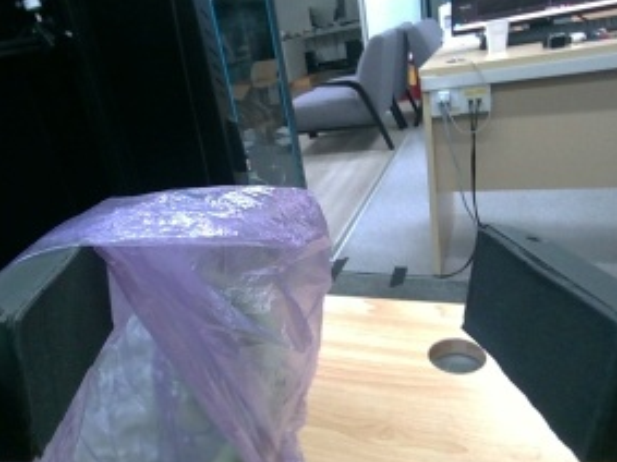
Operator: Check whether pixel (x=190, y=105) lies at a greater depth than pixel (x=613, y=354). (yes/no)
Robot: yes
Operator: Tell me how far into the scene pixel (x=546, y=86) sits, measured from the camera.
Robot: 1.42 m
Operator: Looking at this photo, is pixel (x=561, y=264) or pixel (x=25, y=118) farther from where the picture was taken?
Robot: pixel (x=25, y=118)
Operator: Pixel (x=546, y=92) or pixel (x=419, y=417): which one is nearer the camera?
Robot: pixel (x=419, y=417)
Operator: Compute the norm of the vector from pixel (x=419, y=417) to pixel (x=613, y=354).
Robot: 0.36 m
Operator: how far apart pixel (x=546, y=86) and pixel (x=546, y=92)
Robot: 0.02 m
